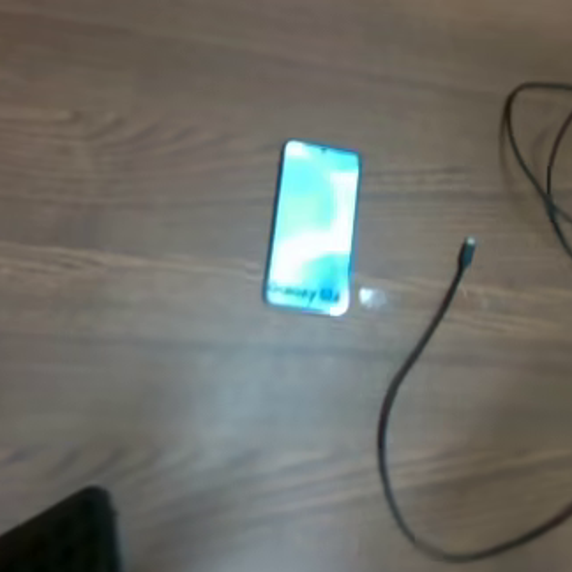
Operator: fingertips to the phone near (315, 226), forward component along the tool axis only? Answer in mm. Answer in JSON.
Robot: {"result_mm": 437}
